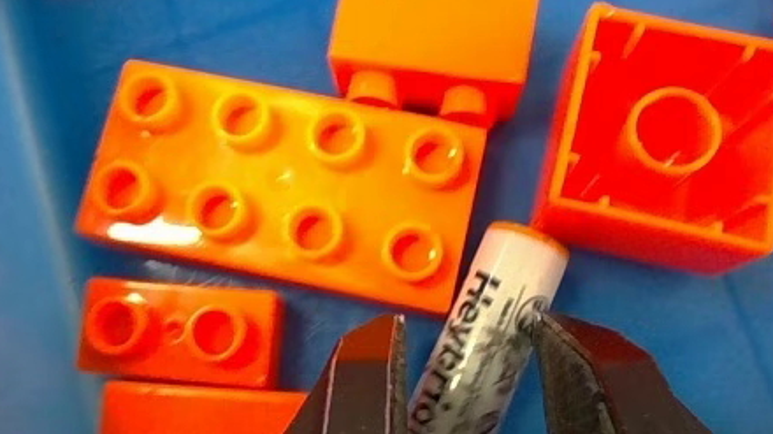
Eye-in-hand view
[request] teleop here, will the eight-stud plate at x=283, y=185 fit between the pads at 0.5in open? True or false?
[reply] false
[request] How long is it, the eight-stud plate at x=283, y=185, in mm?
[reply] 61mm
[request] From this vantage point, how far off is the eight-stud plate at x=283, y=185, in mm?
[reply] 111mm
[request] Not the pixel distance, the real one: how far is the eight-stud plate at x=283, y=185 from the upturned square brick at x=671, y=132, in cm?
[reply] 6.1cm
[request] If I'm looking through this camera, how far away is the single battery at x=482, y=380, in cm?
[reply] 10.4cm
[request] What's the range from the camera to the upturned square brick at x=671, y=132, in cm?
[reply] 10.8cm
